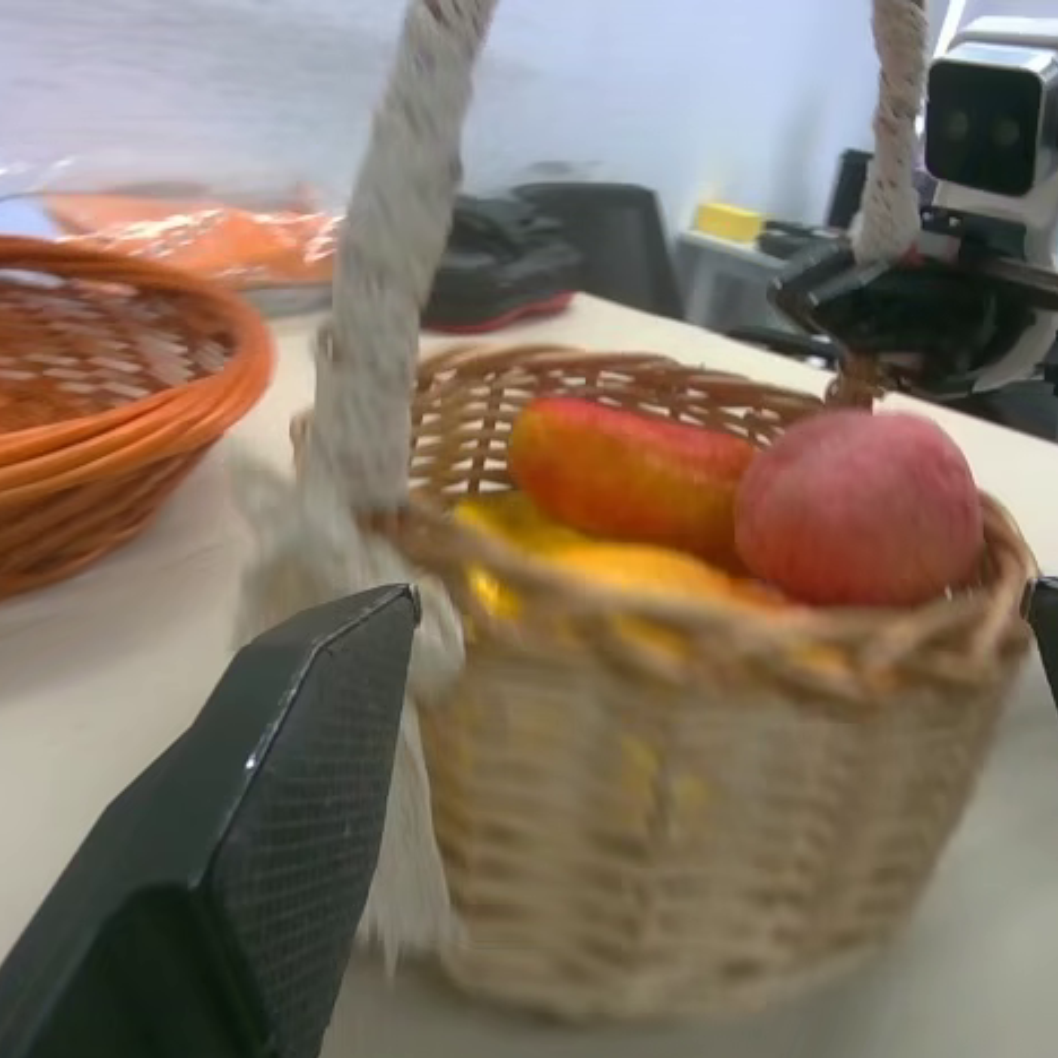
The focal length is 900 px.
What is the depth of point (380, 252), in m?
0.139
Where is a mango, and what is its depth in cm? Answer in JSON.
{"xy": [625, 475], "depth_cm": 27.7}
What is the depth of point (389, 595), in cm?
9.7
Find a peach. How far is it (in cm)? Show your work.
Pixel: (860, 514)
Edge pixels: (738, 507), (980, 507)
Size in pixels = 980 − 738 = 242 px
Physical size ≈ 6.2 cm
Distance from the camera = focal length × physical size ÷ size in pixels = 900 × 6.2 ÷ 242 = 23.1 cm
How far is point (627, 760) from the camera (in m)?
0.158
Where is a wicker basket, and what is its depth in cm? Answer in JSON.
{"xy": [699, 801], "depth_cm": 16.3}
